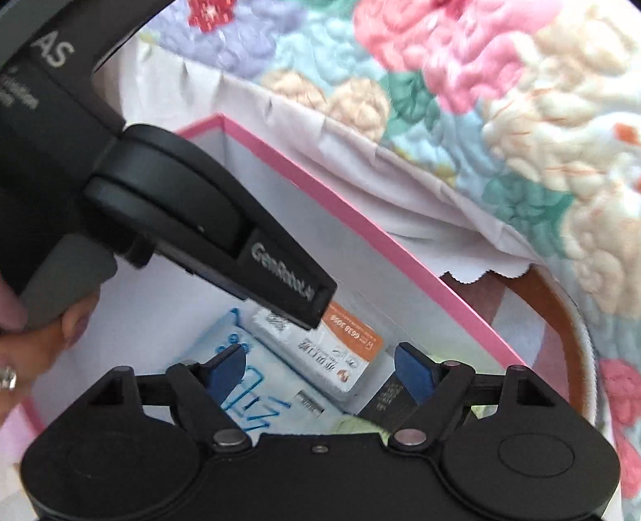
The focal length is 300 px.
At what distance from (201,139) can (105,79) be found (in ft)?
0.784

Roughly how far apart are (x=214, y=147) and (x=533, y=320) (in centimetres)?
26.8

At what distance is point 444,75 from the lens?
140mm

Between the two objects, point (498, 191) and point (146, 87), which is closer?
point (498, 191)

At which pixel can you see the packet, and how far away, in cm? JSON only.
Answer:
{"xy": [344, 352], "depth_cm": 19.7}

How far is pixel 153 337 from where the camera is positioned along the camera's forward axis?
189 millimetres

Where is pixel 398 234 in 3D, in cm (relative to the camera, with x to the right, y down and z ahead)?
(6.8, -2.3, 26.1)

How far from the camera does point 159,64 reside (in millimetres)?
217

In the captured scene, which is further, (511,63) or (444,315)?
(444,315)

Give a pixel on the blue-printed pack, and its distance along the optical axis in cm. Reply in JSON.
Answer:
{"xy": [257, 401], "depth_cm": 18.4}

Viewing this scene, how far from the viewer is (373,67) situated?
17.7 cm

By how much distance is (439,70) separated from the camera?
14.1cm

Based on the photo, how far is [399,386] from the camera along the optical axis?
0.166 m

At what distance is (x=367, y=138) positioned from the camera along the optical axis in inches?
8.06

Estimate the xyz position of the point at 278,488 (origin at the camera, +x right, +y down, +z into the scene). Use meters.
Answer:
(-0.007, 0.039, 0.042)

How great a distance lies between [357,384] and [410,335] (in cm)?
4.9

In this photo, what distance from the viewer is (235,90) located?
220mm

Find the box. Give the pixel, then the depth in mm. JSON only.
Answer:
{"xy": [364, 229], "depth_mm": 164}

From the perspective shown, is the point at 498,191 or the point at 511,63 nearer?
the point at 511,63

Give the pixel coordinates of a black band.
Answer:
(388, 401)

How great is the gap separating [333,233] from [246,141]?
8.5 centimetres
